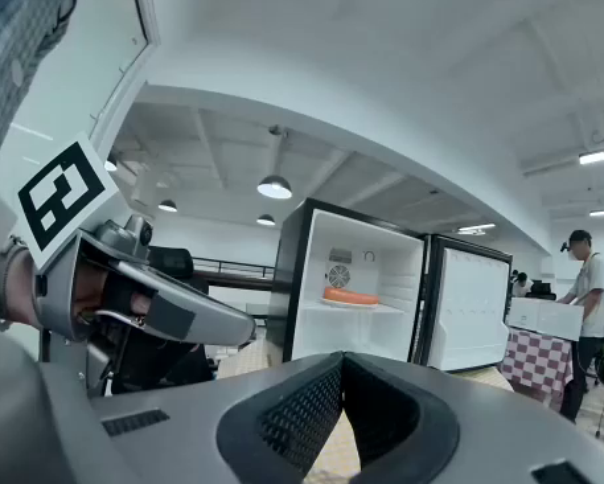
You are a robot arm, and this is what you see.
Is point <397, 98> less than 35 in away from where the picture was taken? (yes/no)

No

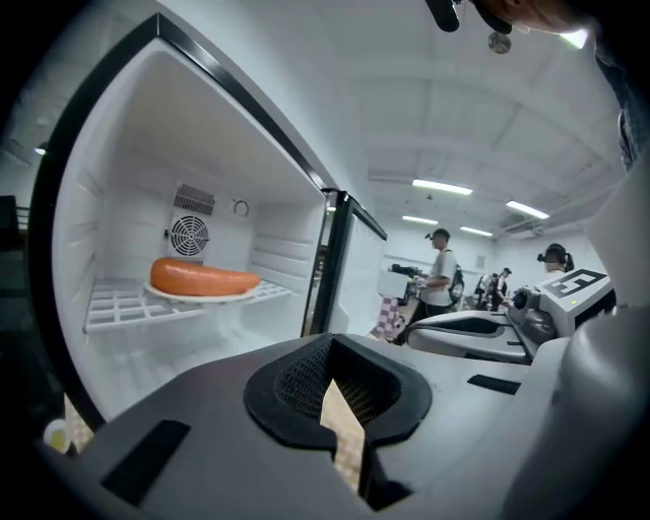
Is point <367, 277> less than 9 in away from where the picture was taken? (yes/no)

No

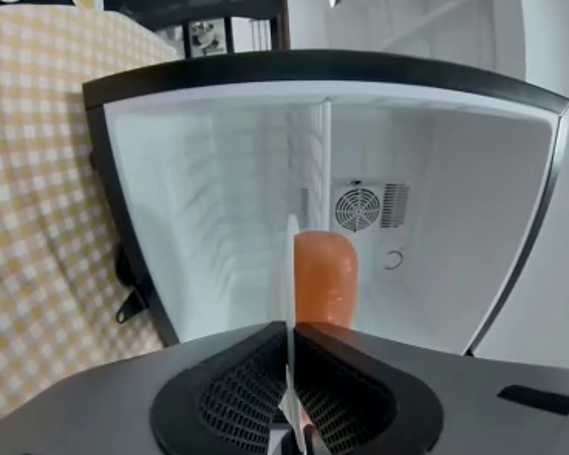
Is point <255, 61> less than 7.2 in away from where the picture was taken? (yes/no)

Yes

